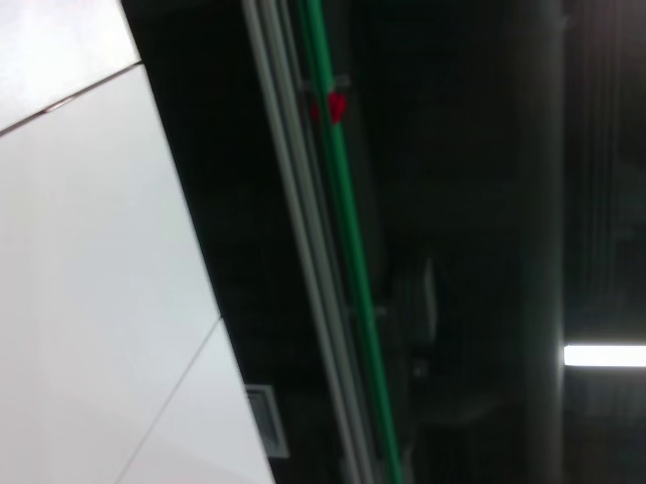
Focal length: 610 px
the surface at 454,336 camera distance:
299cm.
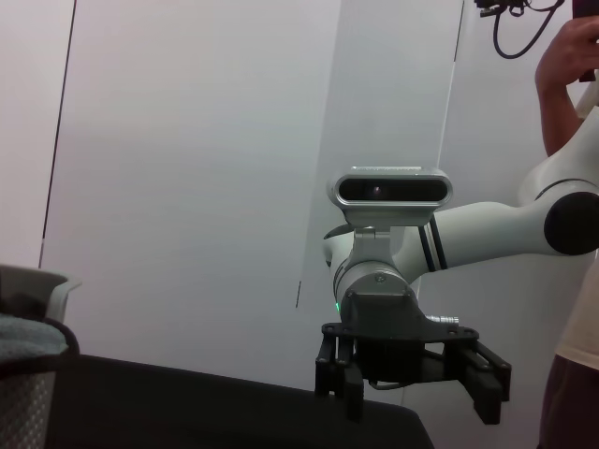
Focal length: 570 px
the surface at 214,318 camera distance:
91cm.
